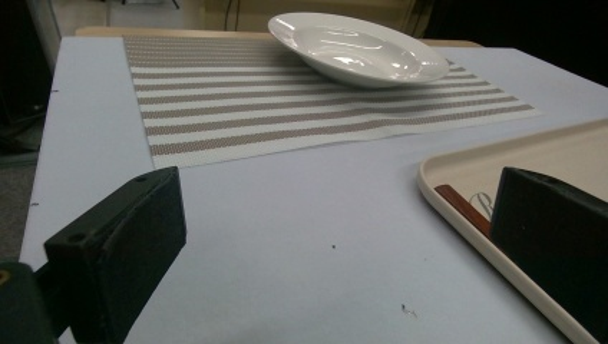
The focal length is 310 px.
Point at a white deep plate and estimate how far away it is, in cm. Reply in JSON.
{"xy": [359, 46], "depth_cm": 41.5}
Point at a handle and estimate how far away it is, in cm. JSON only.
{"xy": [462, 209], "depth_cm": 19.4}
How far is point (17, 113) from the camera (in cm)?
110.5
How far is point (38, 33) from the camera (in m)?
1.05
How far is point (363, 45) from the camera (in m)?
0.42
